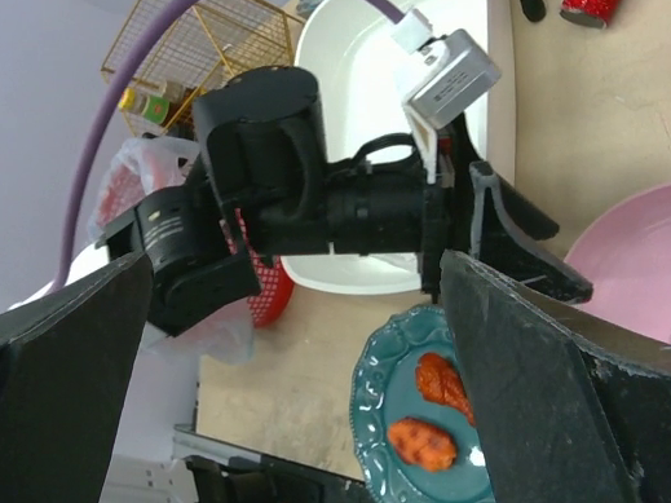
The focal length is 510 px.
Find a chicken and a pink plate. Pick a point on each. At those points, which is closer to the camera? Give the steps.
Chicken: at (420, 444), depth: about 44.7 cm
Pink plate: at (639, 254), depth: about 36.6 cm
Compare the depths: 36.6 < 44.7
Closer: pink plate
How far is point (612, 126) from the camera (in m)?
0.399
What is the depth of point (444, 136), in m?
0.293
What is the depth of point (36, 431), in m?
0.086
